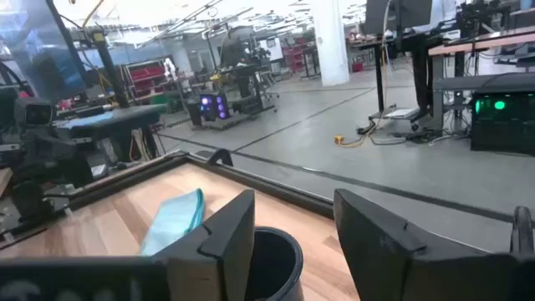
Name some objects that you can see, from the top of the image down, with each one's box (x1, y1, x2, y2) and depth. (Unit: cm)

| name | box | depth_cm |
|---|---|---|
| white pillar | [312, 0, 349, 86] | 533.4 |
| black monitor | [0, 0, 86, 102] | 92.5 |
| white pillar | [172, 42, 191, 72] | 550.8 |
| computer with purple lights | [201, 94, 230, 121] | 505.4 |
| light blue cloth | [140, 189, 205, 256] | 48.4 |
| black cup | [245, 227, 303, 301] | 26.5 |

